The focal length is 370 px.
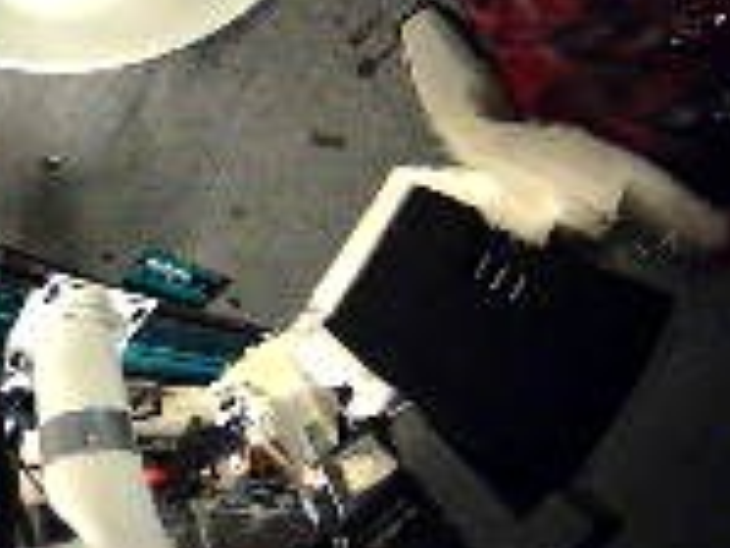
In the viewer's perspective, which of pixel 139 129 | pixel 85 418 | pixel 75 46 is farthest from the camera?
pixel 85 418

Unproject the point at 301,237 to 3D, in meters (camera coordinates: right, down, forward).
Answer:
(-0.052, -0.030, 0.321)

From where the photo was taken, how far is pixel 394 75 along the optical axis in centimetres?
26.5

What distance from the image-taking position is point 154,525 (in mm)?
280

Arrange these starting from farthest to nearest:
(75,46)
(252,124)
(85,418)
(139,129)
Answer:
(85,418) > (252,124) > (139,129) > (75,46)

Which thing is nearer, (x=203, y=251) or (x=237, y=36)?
(x=237, y=36)

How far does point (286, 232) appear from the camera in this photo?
0.31 metres

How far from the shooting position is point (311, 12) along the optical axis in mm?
203

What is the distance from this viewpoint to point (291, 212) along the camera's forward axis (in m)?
0.30

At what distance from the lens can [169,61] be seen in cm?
17.3

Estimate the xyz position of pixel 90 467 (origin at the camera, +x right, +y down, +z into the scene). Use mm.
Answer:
(-224, 184, 262)

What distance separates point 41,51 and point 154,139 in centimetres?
13.2

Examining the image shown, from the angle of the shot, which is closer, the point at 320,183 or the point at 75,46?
the point at 75,46

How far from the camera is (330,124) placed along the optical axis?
0.869 feet

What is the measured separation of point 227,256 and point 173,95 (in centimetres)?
14.0

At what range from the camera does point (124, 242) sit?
23.2 centimetres

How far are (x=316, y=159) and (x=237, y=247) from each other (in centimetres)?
9.3

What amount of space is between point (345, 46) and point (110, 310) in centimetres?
36.0

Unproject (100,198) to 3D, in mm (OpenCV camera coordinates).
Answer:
(-165, -46, 200)

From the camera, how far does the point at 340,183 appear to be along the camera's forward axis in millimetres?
305

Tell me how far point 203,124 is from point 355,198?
14.8 centimetres

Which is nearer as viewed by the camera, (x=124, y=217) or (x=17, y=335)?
(x=124, y=217)

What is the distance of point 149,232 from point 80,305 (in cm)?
18.8
